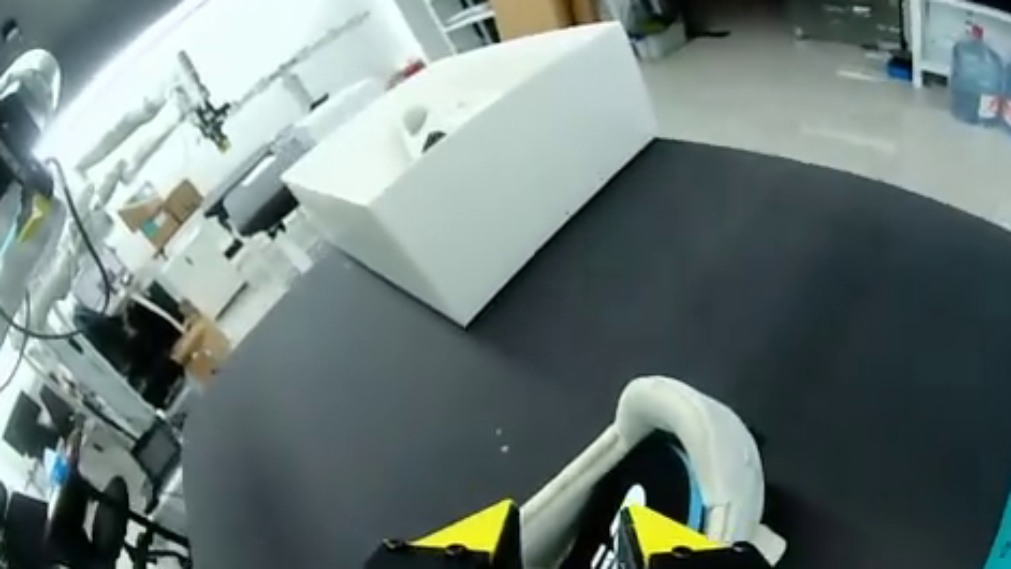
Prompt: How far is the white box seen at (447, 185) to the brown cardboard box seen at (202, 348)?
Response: The distance is about 2.628m.

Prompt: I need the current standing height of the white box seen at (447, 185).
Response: I'd say 0.142m.

